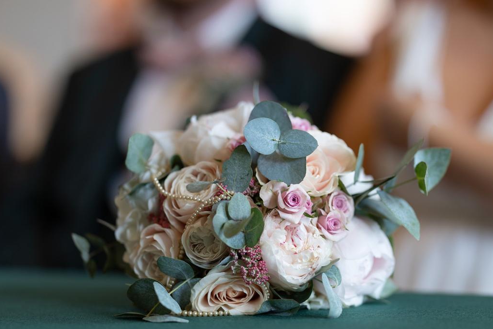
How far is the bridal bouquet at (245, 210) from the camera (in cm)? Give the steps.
Edge pixels: (72, 236), (418, 226)
True span ≈ 32.5 cm
Apparent span = sqrt((418 - 72)^2 + (236 - 226)^2) = 346 px
Focal length ≈ 540 px
Distance = focal length * true span / apparent span = 540 * 32.5 / 346 = 50.7 cm
